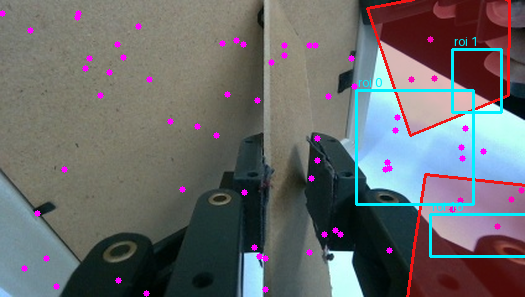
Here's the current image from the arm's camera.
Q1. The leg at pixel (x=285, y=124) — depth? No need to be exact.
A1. 11 cm.

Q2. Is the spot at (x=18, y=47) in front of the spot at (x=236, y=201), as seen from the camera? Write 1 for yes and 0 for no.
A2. 0

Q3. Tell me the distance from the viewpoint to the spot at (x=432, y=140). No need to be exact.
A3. 32 cm.

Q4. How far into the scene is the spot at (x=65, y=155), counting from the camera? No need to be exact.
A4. 12 cm.

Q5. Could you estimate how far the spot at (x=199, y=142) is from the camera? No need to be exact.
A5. 16 cm.

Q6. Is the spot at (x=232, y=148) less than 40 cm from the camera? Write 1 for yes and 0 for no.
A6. 1

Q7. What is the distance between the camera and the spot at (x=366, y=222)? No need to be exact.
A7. 7 cm.

